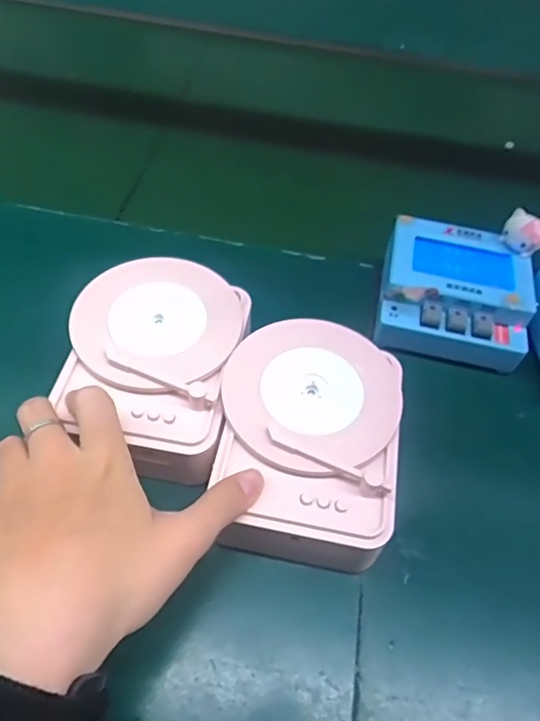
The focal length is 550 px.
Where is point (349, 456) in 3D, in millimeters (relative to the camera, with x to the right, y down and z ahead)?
(41, 50, 286)

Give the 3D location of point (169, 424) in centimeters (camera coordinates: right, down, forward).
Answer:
(-5.5, 3.5, 30.0)

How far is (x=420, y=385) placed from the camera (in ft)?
1.447

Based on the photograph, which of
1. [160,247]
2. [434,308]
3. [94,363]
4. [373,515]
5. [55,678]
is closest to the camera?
[55,678]

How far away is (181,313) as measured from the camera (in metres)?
0.342

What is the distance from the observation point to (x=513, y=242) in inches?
15.58

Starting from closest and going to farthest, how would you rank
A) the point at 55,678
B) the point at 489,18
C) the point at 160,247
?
the point at 55,678
the point at 160,247
the point at 489,18

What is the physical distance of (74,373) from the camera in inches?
12.41

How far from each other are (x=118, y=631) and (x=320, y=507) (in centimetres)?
11.3

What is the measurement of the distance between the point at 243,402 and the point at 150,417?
2.06 inches

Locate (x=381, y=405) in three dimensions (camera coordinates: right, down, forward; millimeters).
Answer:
(64, 26, 311)

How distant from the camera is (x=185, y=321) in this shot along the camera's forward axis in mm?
340

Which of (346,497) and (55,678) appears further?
(346,497)

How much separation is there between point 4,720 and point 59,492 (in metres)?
0.087

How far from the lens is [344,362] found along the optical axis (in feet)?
1.070

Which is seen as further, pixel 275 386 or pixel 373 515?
pixel 275 386

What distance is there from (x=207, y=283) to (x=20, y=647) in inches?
8.89

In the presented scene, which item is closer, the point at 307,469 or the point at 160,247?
the point at 307,469

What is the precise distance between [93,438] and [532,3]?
106.9 centimetres

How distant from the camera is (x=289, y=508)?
0.909 feet

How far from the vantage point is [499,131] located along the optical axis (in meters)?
0.892

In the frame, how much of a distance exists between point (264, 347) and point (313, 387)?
0.038 meters

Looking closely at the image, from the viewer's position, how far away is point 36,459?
0.260m
